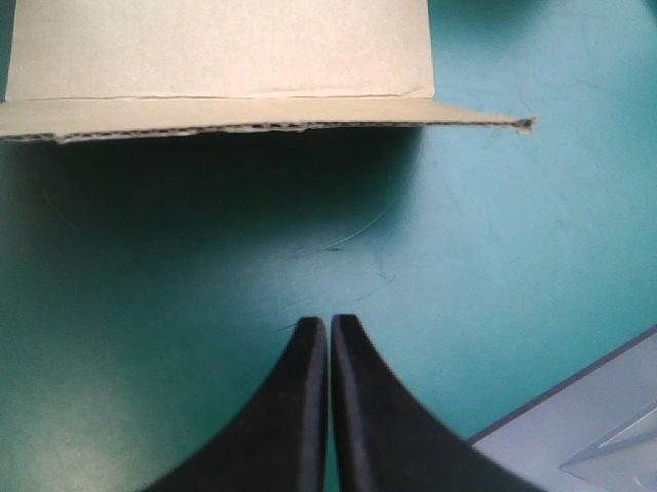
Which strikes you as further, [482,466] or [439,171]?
[439,171]

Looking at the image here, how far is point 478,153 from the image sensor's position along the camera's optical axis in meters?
0.21

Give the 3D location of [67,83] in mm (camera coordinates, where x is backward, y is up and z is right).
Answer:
(-204, 55, -102)

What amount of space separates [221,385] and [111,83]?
0.13 m

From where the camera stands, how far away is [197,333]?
0.625 feet

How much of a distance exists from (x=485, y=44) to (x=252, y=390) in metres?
0.17

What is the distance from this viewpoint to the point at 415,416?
0.08 meters

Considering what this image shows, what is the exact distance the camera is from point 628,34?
0.749 feet

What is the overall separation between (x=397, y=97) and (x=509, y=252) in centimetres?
7.9

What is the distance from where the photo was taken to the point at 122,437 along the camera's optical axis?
182 mm

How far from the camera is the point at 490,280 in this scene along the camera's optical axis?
20.1cm

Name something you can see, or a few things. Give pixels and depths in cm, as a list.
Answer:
- bare teal-green cover (155, 309): 19.2 cm

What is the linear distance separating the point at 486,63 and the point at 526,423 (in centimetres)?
14.7

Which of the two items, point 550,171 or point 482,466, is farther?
point 550,171

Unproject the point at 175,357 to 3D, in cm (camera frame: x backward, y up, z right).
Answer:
(-18.8, -5.1, -5.5)

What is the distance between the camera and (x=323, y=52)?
0.22m

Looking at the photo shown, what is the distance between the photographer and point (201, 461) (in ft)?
0.21
